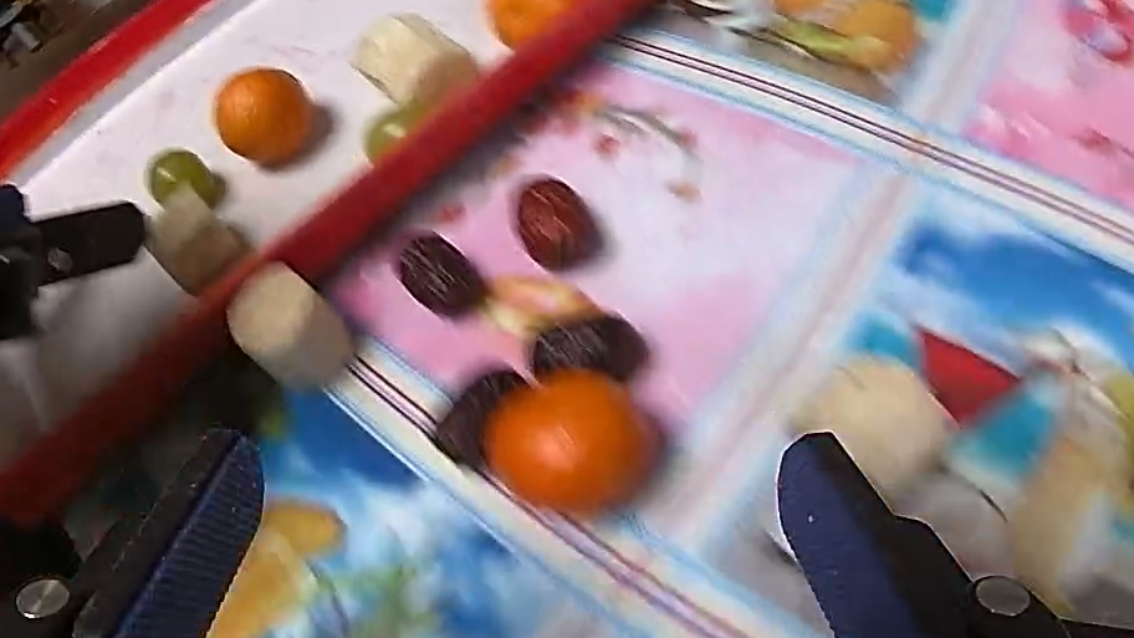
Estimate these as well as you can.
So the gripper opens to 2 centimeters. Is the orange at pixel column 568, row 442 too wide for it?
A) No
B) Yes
B) Yes
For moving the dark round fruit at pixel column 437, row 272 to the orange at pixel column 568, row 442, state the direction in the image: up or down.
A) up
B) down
B) down
